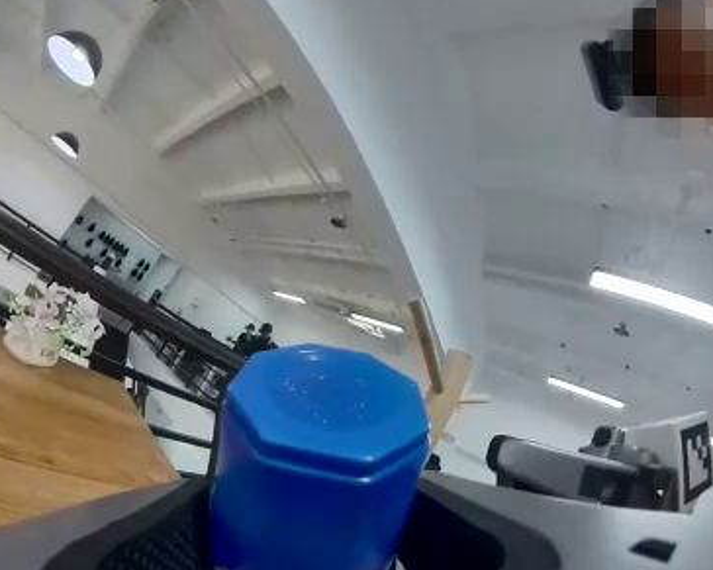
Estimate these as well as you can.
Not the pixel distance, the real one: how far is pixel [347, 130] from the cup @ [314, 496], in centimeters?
156

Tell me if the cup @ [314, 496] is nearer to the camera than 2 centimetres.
Nope

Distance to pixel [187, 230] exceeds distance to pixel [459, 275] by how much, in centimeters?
310

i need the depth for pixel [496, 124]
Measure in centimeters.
247

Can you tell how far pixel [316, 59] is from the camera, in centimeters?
116

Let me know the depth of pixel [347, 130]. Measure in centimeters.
139

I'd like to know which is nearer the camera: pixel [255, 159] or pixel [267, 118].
pixel [267, 118]

